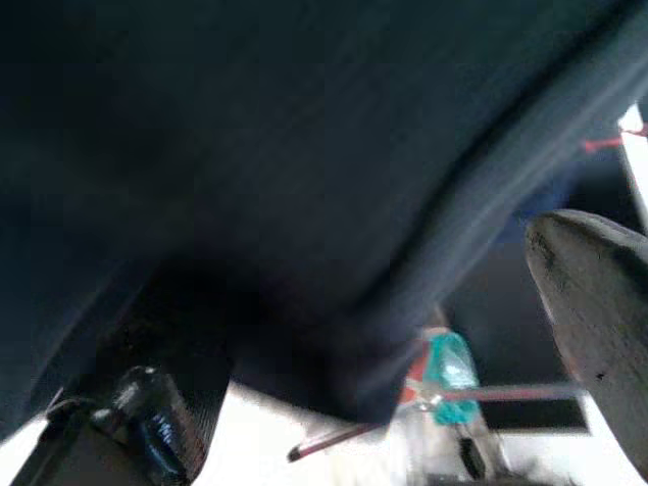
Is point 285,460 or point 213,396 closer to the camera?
point 213,396

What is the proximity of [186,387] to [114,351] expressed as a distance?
12mm

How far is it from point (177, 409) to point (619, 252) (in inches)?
2.99

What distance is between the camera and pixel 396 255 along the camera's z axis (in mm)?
72

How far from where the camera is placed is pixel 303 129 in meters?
0.06

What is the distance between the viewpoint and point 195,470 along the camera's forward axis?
6.7 centimetres

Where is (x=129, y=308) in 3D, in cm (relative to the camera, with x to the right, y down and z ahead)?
(-3.4, 1.1, 7.2)

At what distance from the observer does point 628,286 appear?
0.07 meters

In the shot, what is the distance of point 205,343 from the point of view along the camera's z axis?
0.07 m

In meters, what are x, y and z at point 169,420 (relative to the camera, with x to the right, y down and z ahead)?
(-0.023, 0.026, 0.061)

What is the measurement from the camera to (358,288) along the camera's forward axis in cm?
7.4

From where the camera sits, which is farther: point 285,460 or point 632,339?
point 285,460

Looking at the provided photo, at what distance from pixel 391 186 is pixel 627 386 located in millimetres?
52

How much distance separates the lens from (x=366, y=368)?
8.7 cm

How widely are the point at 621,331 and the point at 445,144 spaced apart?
1.68 inches

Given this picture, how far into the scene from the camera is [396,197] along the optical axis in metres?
0.07

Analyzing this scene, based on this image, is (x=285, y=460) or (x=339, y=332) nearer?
(x=339, y=332)

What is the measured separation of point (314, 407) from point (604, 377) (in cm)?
5.8

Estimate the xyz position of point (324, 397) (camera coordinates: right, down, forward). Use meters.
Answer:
(0.000, 0.034, 0.092)

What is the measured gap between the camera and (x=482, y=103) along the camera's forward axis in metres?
0.07

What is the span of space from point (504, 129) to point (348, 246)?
0.03m
